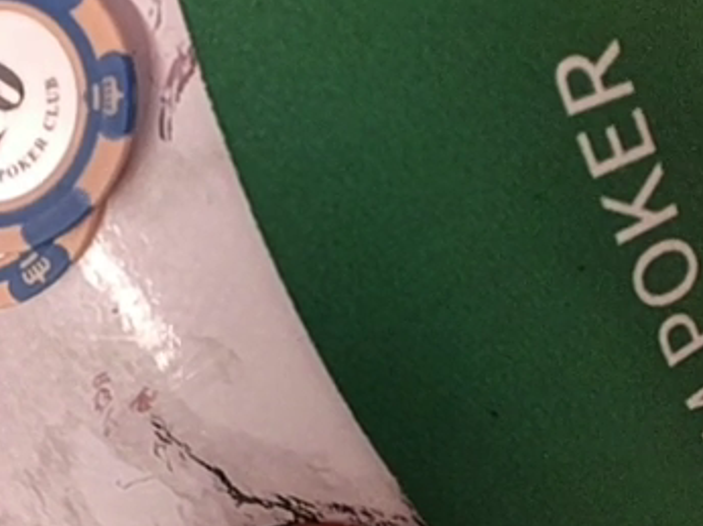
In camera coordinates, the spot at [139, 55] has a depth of 3.4 in.
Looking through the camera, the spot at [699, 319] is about 3.7 in away.
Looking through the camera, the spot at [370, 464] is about 3.9 in away.
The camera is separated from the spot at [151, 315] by 3.7 in.
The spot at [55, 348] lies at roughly 3.7 in from the camera.
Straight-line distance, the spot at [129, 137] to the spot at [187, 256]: 0.7 in.
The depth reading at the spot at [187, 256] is 3.6 in.
